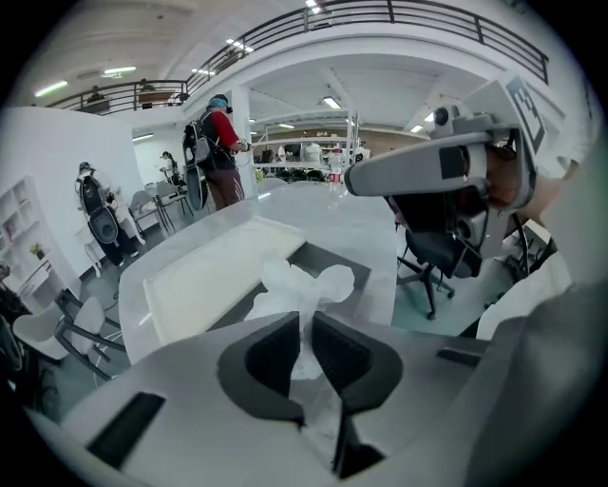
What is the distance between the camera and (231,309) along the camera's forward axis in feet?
0.484

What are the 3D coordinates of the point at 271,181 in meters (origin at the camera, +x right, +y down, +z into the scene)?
(-0.229, -0.438, 0.948)

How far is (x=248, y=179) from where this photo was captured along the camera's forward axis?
2.741 m

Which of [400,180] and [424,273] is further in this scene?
[424,273]

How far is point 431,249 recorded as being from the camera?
77.1 cm

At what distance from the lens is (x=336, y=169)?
79.0cm

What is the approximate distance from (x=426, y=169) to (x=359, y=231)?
36.5 cm

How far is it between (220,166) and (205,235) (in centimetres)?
114.4

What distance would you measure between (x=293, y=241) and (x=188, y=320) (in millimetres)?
190

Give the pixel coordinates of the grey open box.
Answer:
[334,262]

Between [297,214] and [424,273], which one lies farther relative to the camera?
[424,273]

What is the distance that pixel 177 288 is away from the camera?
0.155 metres

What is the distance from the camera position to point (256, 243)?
9.55 inches

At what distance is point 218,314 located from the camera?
0.447ft

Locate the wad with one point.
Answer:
(306,288)

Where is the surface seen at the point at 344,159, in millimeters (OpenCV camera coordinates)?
(615, -1279, 1956)

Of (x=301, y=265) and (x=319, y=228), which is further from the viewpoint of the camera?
(x=319, y=228)

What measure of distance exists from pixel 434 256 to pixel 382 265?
816mm

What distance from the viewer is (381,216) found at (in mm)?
510
